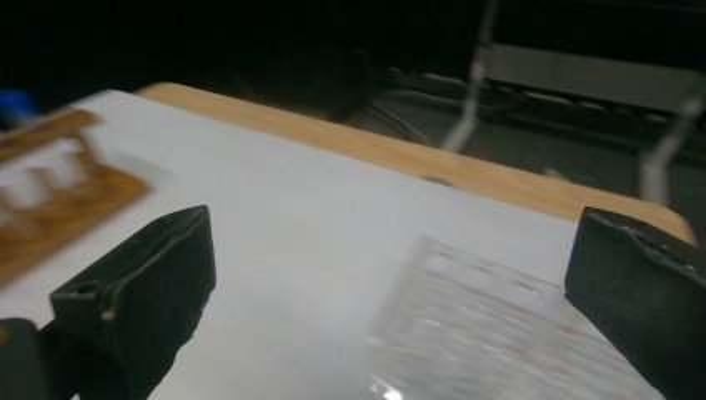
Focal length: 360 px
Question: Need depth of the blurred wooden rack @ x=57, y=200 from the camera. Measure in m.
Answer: 0.318 metres

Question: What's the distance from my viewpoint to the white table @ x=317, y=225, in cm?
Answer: 34.7 centimetres

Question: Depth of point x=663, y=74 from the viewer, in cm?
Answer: 127.8 centimetres

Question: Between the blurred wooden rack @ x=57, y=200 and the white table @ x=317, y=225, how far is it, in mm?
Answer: 231 millimetres

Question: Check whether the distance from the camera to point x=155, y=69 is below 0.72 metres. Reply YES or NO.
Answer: NO

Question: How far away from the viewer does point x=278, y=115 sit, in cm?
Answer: 56.3 centimetres

